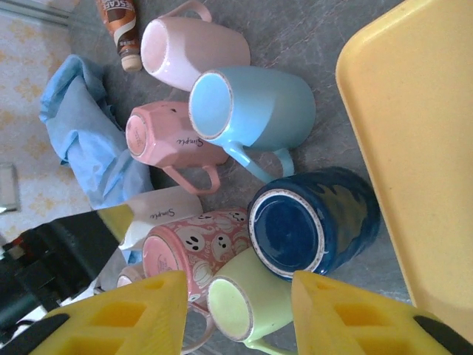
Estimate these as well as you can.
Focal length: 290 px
Input: If a wiper moved rightward across the whole photo, which would it pass later, the pink mug at pixel (163, 140) or the green mug at pixel (248, 299)?
Output: The green mug.
Input: Which side of the frame, left or right, would you cut away to lose the dark blue mug at pixel (314, 220) while keeping the handle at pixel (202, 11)?
Output: Right.
Input: Using column numbers that increase to the right, is the column of the green mug at pixel (248, 299) the bigger number compared with the pink mug at pixel (163, 140)?
Output: Yes.
Input: If the arm on the image's left takes whichever of the two is further left, which does it take, the handle or the dark blue mug at pixel (314, 220)?
Output: The handle.
Input: If this photo were converted to a disparity image with closer points shown lighter, which would be darker, the pink mug at pixel (163, 140) or the dark blue mug at pixel (314, 220)?
Output: The pink mug.
Input: Does the handle fail to be nearer the lens than the green mug at pixel (248, 299)?
Output: Yes.
